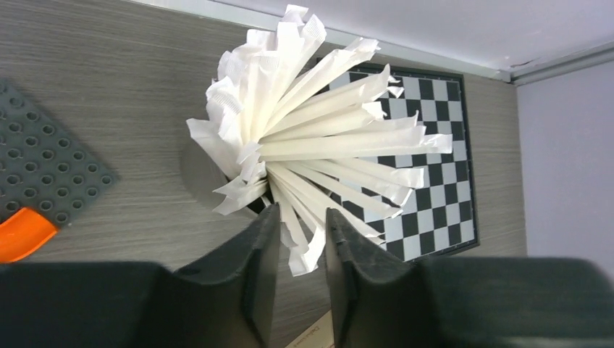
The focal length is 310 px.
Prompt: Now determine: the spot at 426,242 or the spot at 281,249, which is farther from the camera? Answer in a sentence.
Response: The farther one is the spot at 426,242.

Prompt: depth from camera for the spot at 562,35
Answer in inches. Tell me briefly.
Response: 21.2 in or so.

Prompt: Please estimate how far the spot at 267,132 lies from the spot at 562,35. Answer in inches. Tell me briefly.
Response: About 24.2 in.

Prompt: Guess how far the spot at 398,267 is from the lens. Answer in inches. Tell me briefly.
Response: Close to 3.1 in.

